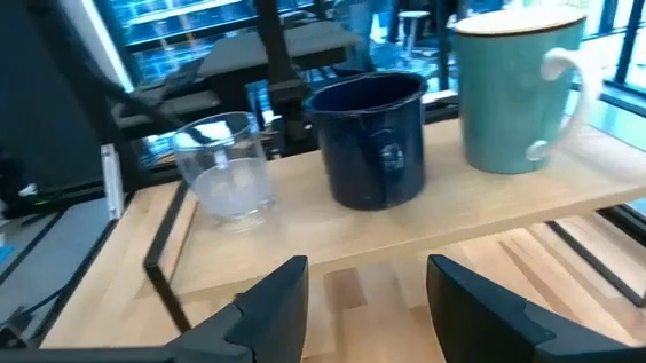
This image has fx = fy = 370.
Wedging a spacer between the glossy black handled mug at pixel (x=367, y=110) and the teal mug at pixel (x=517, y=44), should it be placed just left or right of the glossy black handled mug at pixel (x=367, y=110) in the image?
right
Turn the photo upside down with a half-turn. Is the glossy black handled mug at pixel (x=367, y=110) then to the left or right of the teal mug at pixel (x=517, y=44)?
right
